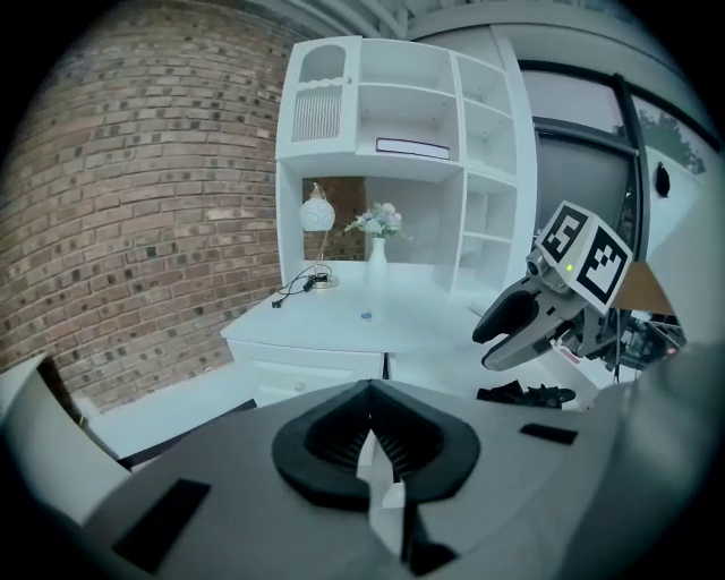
Does point (x=280, y=190) sit beyond the 0.4 metres mark from the camera? Reply YES or NO. Answer: YES.
Of point (x=408, y=369) and point (x=356, y=172), which is a longer way from the camera? Answer: point (x=356, y=172)
Is point (x=506, y=282) less than 0.3 metres out from the lens? Reply YES or NO. Answer: NO.
Compute the depth of point (x=310, y=253) in camera coordinates. In m, please. Answer: 0.996
I'm trying to figure out how much farther back point (x=485, y=224) is than point (x=318, y=406). Any idea? In m, please. Answer: 0.675
